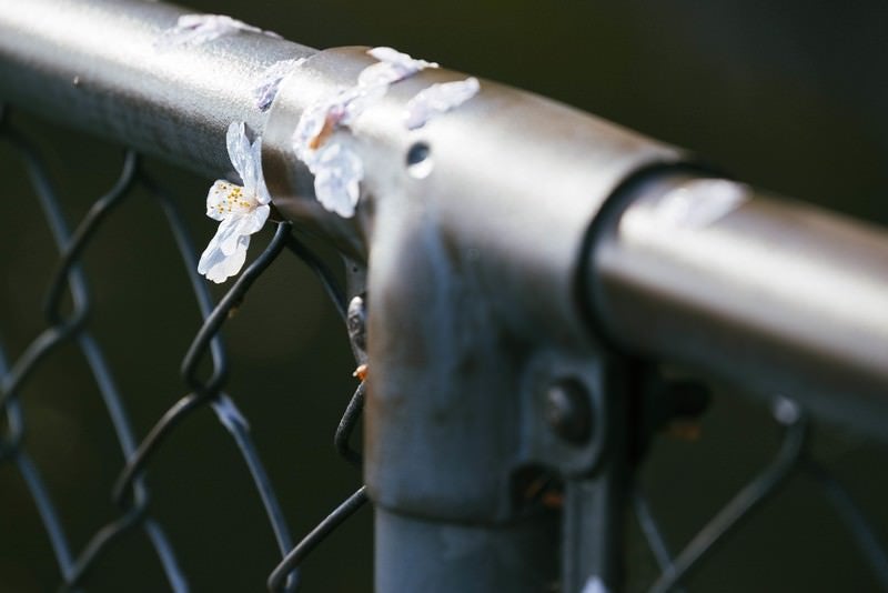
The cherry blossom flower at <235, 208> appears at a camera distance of 65.4 centimetres.
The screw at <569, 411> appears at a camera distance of 53.8 centimetres.
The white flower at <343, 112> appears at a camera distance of 60.2 centimetres.
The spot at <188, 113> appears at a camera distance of 67.3 centimetres.
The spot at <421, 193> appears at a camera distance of 57.0 centimetres.
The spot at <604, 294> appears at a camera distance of 52.7 centimetres.
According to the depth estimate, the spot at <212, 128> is 66.4 centimetres from the camera.
